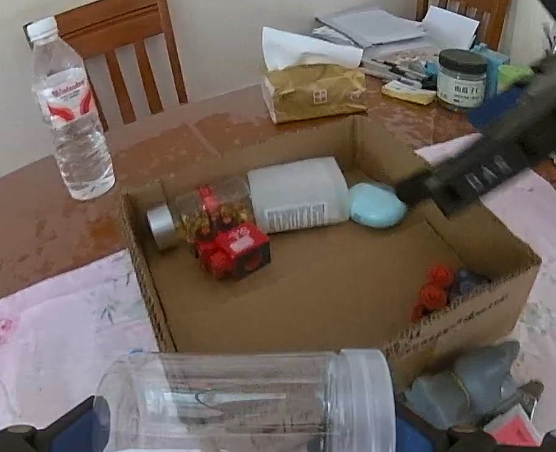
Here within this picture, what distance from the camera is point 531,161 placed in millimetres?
179

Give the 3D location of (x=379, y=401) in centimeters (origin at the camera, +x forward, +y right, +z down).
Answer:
(11.6, 2.9, 4.7)

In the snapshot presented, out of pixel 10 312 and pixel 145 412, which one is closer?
pixel 145 412

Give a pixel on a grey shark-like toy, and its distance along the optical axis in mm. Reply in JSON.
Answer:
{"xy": [474, 380], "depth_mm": 248}

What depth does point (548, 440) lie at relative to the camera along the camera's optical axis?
0.078 metres

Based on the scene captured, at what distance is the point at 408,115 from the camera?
0.602m

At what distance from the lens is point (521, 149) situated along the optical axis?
7.10 inches

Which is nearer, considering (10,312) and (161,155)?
(10,312)

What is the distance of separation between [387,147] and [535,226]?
173mm

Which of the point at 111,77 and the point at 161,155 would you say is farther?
the point at 111,77

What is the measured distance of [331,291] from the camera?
0.350m

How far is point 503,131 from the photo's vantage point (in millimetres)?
186

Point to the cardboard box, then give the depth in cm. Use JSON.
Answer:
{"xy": [480, 313], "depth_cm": 26.3}

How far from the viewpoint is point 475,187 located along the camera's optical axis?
0.197 metres

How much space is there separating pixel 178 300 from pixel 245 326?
63 mm

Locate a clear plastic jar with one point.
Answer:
(243, 429)

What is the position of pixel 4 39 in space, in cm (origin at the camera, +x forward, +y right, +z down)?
(98.5, -70.8, -53.1)

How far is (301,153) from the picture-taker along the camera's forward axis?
0.441 m

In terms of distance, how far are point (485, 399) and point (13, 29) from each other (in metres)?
1.279

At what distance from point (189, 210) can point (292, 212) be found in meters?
0.087
